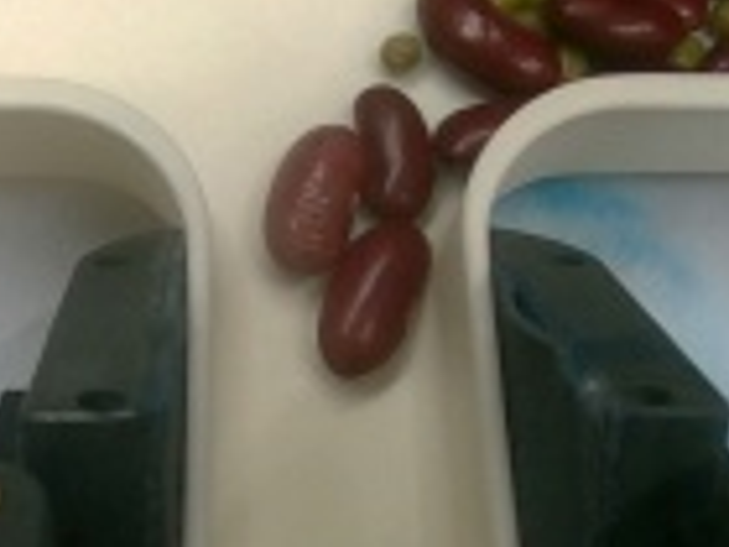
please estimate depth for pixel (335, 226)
9.9 centimetres
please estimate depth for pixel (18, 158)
9.7 centimetres
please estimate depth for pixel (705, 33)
11.3 centimetres
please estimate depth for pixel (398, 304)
9.8 centimetres
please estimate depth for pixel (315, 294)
10.3 centimetres
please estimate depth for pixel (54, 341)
7.8 centimetres
